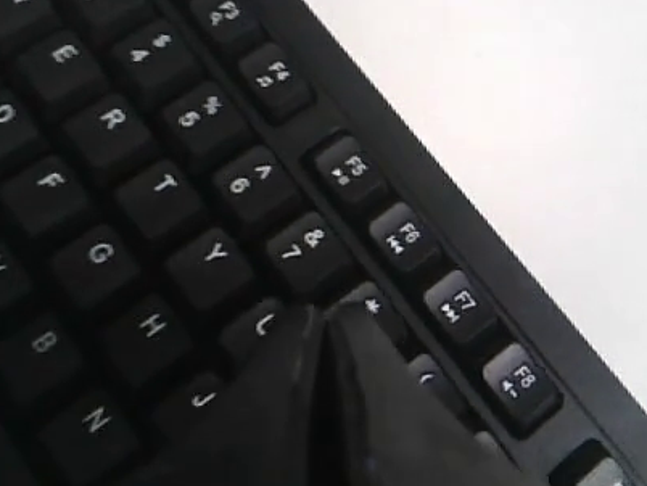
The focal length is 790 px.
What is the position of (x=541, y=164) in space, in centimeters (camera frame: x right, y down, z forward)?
(5.9, -2.1, 21.3)

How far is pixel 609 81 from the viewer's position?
22.2 centimetres

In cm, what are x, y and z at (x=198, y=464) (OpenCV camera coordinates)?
(-1.1, 2.0, 7.3)

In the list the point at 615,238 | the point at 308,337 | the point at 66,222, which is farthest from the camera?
the point at 615,238

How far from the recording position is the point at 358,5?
8.53 inches

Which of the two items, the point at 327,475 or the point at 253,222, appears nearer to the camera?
the point at 327,475

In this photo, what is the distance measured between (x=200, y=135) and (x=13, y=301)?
5.2 centimetres

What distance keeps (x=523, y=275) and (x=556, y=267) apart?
1.23 inches

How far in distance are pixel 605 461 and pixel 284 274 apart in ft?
0.250

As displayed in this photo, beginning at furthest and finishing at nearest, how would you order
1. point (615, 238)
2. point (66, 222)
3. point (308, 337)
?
point (615, 238)
point (66, 222)
point (308, 337)

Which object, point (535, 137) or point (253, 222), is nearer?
point (253, 222)

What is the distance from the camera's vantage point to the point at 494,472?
73 mm

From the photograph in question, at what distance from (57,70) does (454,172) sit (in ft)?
0.335

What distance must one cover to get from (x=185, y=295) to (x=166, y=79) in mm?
49

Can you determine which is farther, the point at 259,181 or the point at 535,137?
the point at 535,137

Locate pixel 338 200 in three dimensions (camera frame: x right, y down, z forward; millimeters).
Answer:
(3, -9, 176)

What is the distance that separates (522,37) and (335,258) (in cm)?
9.5

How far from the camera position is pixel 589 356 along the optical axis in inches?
6.95

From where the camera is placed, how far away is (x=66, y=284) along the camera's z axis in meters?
0.165

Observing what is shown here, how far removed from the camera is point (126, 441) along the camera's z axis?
159 mm

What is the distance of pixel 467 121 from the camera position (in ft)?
0.699

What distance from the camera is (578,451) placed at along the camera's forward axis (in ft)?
0.561

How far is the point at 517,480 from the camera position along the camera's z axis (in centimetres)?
7.2
